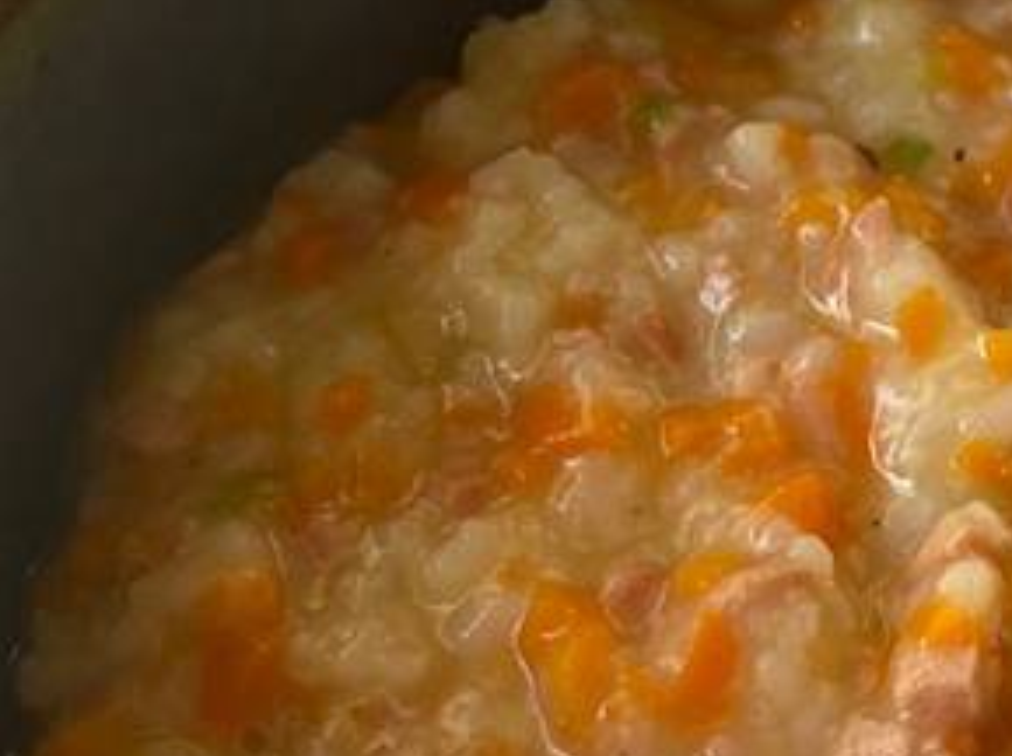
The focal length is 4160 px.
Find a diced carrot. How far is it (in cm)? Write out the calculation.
Pixel: (239, 649)
Endpoints: (232, 736), (246, 568)
Apparent span = √((246 - 232)² + (736 - 568)²) = 169 px
True span ≈ 1.1 cm
Distance = focal length × true span / apparent span = 4160 × 1.1 / 169 = 27.1 cm
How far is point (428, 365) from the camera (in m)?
0.286
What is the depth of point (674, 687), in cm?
26.6
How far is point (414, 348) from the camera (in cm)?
28.7
